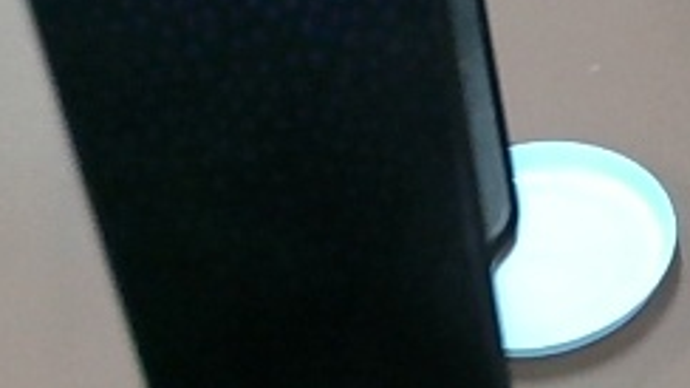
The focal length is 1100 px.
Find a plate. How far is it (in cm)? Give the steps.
Pixel: (589, 259)
Edge pixels: (513, 249), (674, 249)
Apparent span = 674 - 513 = 161 px
True span ≈ 10.5 cm
Depth = focal length * true span / apparent span = 1100 * 10.5 / 161 = 71.7 cm
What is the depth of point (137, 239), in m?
0.094
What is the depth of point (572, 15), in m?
0.911
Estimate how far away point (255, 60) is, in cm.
9.0
